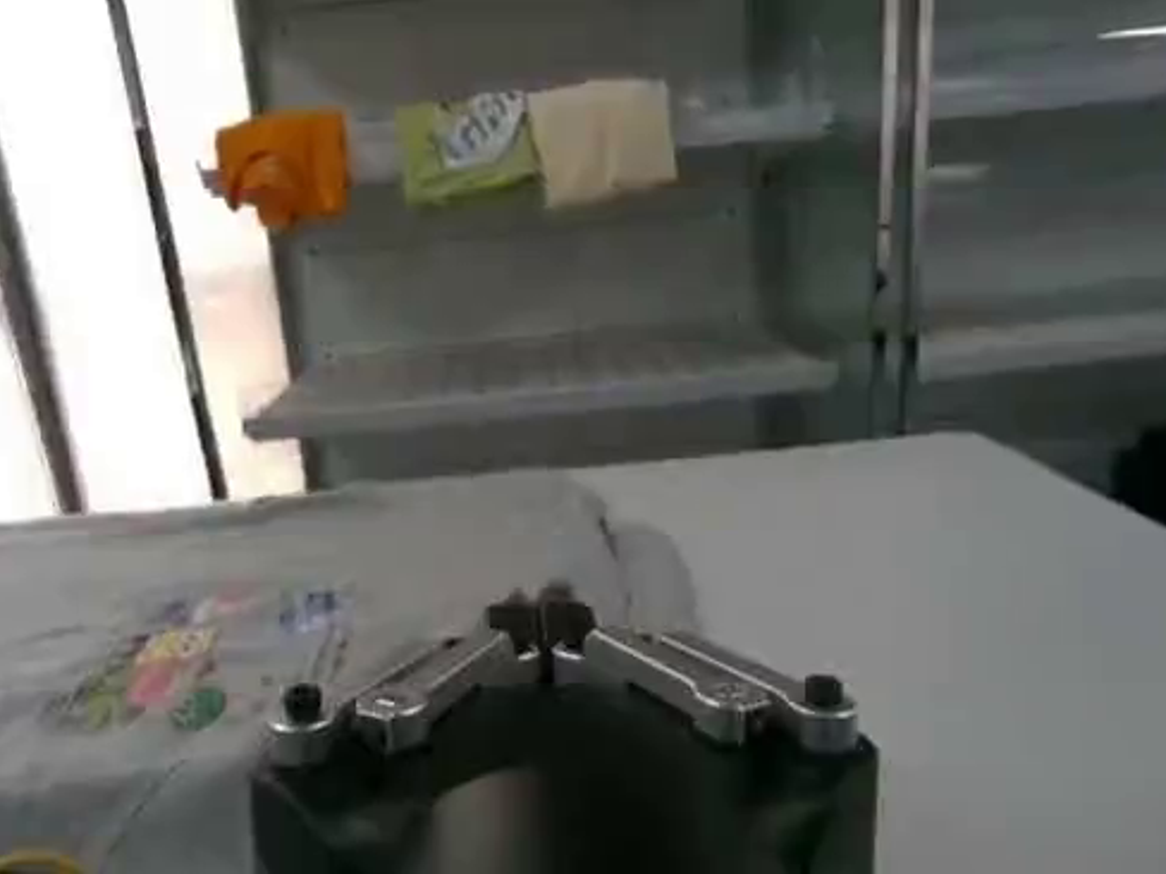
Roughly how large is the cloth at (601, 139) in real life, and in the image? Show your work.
Actual size ≈ 18.4 cm
Edges: (539, 152), (670, 126)
Apparent size = √((670 - 539)² + (152 - 126)²) = 134 px
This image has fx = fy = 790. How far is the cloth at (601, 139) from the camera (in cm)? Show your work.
Depth = focal length × actual size / apparent size = 790 × 18.4 / 134 = 108.5 cm
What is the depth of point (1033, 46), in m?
1.385
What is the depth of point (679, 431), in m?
1.557
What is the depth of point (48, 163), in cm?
170.3
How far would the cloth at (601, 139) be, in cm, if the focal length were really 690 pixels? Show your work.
Depth = focal length × actual size / apparent size = 690 × 18.4 / 134 = 94.7 cm
